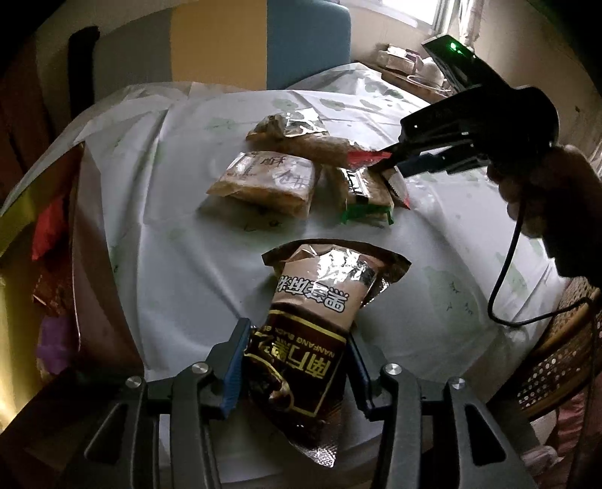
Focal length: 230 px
1. What's the depth to the surface at (294, 309) in centimeters? Number only.
9.8
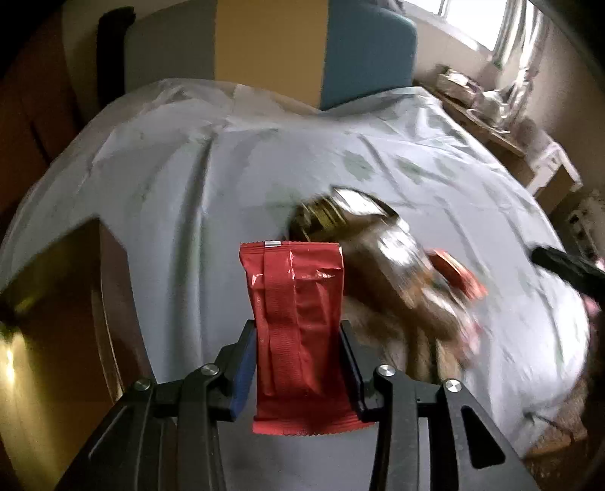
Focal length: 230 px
2. What's the depth to the surface at (160, 143) in centimeters? Number only.
29.0
